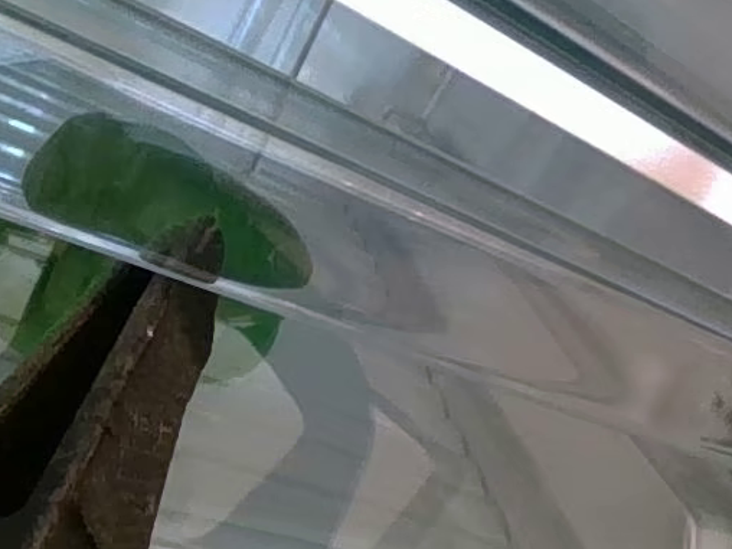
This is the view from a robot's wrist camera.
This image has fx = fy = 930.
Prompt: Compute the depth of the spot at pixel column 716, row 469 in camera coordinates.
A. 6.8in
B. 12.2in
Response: B

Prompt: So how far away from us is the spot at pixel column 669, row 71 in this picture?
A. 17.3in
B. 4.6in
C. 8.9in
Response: C

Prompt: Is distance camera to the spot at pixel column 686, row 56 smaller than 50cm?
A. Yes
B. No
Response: A

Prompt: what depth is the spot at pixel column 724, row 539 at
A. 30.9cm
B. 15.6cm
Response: A

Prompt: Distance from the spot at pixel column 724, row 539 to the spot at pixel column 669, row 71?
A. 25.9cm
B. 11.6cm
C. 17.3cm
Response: C

